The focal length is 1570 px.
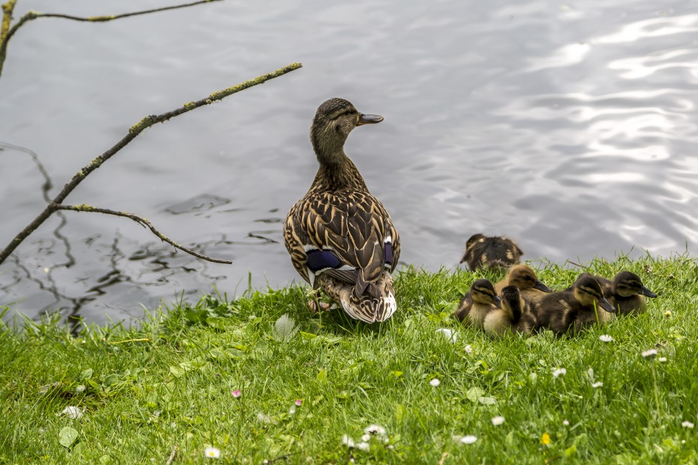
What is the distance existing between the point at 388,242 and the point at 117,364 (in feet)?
7.71

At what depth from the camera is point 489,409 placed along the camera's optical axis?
758cm

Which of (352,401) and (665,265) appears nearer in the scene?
(352,401)

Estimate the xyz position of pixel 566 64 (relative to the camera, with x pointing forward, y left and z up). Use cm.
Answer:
(2322, -321, 248)

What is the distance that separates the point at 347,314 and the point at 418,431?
413 cm

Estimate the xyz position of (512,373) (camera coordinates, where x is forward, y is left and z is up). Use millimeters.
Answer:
(8523, -887, -766)

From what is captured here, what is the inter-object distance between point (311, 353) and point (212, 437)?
2.35 meters

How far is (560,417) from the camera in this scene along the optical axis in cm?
730

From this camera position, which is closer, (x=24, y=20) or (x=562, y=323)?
(x=24, y=20)

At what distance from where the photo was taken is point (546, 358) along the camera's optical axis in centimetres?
860

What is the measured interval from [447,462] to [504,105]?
15684 mm

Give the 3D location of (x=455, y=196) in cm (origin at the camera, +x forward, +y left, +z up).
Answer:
(1939, -131, 44)

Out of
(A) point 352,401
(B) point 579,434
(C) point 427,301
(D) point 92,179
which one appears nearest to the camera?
(B) point 579,434

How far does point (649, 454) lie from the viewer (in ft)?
21.2

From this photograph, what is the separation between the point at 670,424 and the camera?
22.7 ft

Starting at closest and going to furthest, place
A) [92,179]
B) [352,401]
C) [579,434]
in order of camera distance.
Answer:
[579,434] → [352,401] → [92,179]

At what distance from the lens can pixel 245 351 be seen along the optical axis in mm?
10367

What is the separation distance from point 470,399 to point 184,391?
82.8 inches

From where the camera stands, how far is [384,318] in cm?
1062

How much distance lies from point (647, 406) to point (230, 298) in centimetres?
888

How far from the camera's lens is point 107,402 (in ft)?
32.6

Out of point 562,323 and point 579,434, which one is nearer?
point 579,434

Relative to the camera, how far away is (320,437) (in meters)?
7.61
